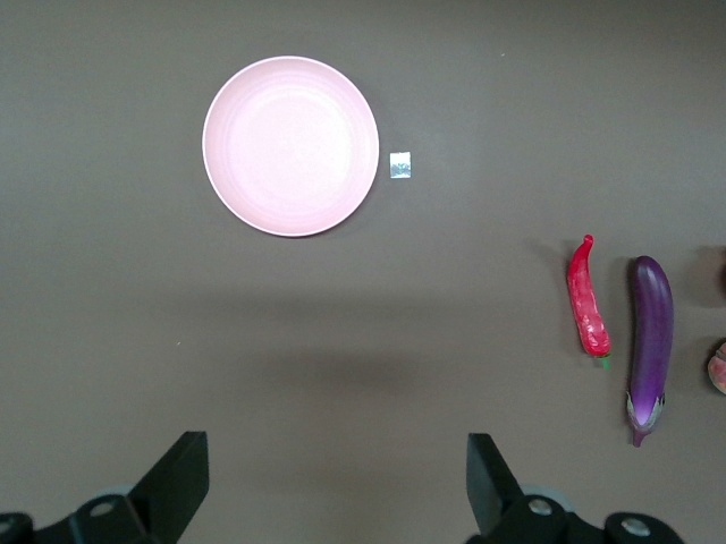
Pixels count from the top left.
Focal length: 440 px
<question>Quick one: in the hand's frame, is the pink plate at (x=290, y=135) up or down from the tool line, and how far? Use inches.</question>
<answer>7.7 inches up</answer>
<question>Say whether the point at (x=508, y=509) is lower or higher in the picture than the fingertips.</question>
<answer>Lower</answer>
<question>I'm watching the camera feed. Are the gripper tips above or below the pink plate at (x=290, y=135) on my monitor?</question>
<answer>Below</answer>
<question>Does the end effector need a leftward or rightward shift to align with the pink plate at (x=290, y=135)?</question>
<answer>Left</answer>
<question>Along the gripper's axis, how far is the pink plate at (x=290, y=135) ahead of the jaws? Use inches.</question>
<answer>14.5 inches</answer>
